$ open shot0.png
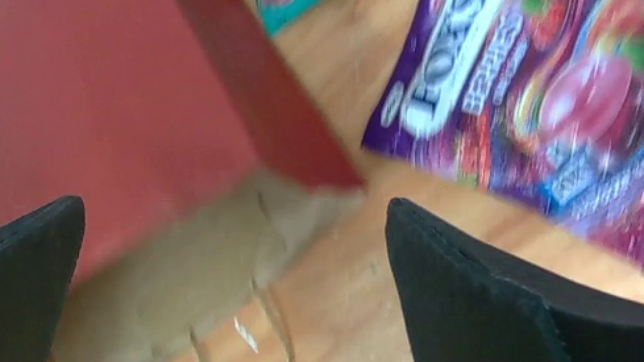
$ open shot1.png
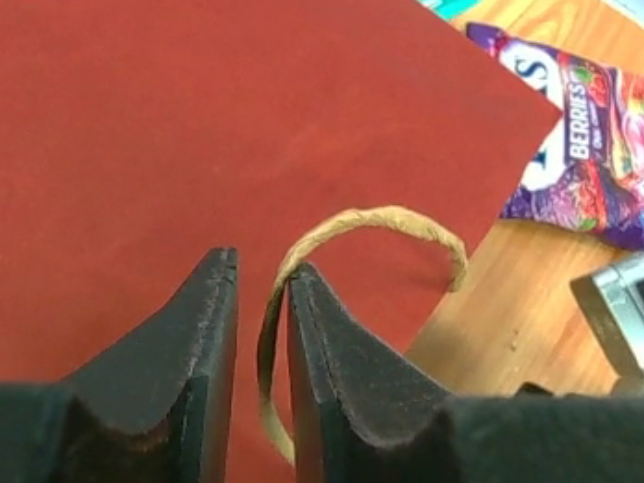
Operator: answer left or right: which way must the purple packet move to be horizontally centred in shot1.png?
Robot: Left.
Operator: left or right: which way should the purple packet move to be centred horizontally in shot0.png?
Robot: Left.
